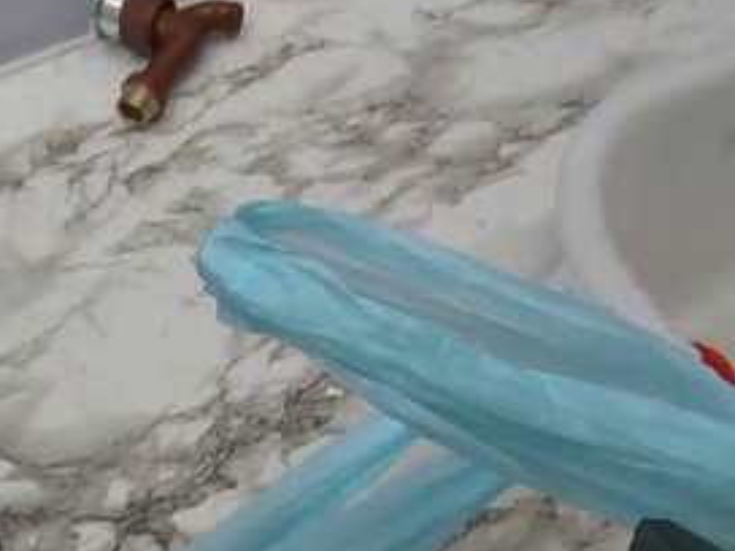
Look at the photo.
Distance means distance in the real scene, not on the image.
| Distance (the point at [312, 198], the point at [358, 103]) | 3.1 inches |
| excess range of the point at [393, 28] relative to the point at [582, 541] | 8.8 inches |
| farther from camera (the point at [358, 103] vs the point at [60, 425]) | The point at [358, 103] |
